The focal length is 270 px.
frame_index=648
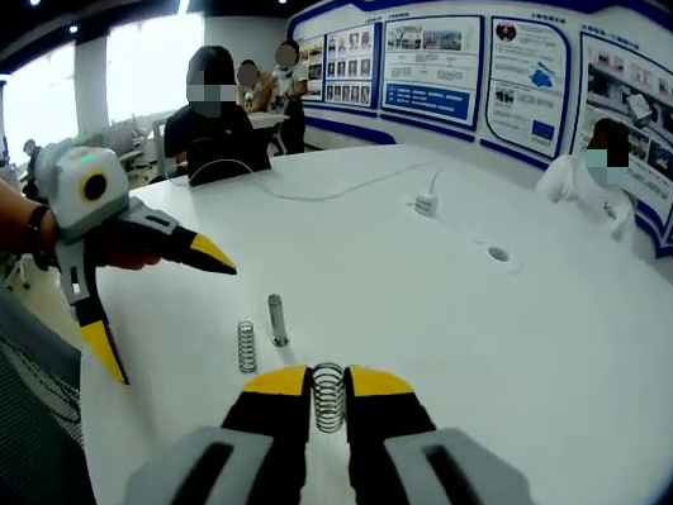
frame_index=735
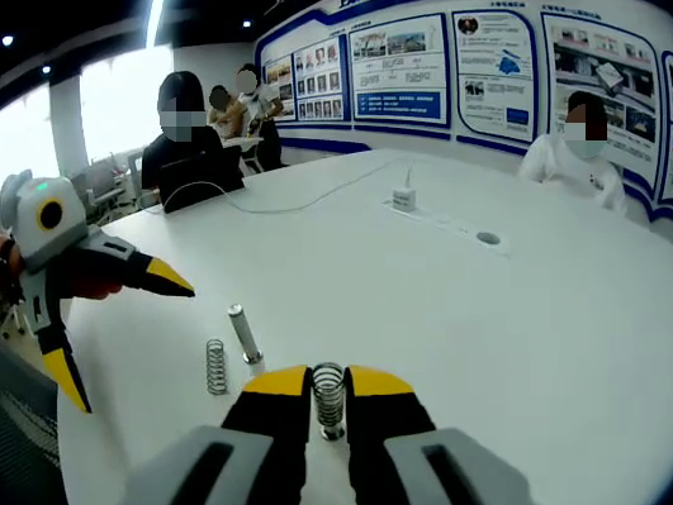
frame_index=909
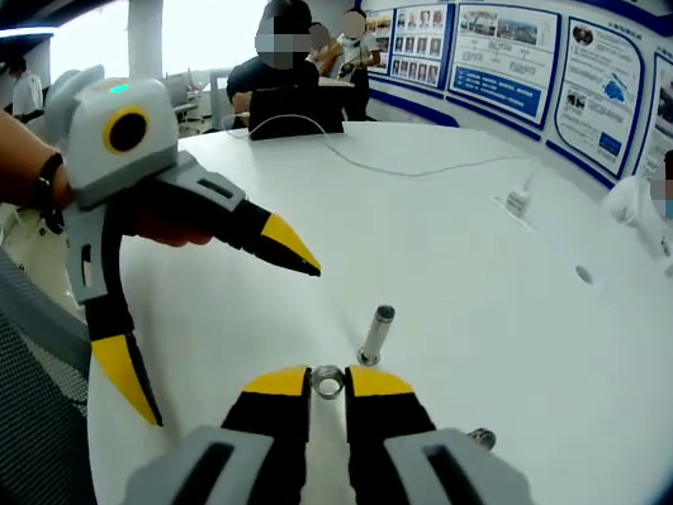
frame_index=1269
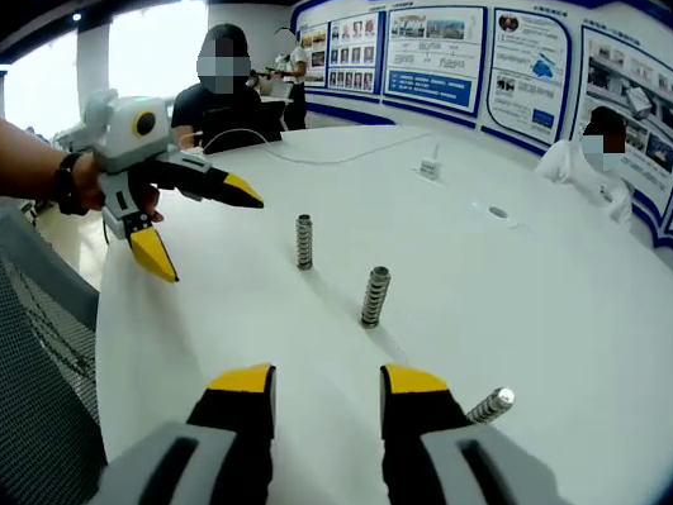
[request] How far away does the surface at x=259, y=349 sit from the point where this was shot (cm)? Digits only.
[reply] 19.2
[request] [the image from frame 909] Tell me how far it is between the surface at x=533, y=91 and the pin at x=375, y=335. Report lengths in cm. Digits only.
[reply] 243.3
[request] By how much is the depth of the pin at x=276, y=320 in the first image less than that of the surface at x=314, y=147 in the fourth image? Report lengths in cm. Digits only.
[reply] 43.4
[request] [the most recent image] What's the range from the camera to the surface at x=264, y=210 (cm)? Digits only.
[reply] 36.9
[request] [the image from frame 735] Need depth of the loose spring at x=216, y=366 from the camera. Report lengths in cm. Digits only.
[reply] 19.9
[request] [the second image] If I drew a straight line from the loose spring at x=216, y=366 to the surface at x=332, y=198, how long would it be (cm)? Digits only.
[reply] 42.7
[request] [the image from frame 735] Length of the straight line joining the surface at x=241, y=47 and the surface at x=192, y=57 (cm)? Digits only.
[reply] 96.9
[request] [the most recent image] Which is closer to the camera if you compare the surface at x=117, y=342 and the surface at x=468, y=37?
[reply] surface at x=117, y=342
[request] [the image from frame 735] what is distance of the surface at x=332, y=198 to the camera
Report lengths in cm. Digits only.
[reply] 55.7
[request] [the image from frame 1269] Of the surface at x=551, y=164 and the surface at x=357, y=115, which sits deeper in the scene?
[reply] surface at x=357, y=115
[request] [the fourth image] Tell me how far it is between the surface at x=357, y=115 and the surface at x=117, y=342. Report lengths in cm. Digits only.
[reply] 356.6
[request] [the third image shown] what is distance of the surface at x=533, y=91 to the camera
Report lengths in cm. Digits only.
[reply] 142.5
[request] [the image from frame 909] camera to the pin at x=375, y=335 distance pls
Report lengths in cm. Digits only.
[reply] 15.8
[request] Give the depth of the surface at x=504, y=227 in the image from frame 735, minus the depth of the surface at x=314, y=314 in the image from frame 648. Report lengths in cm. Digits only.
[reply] 13.0
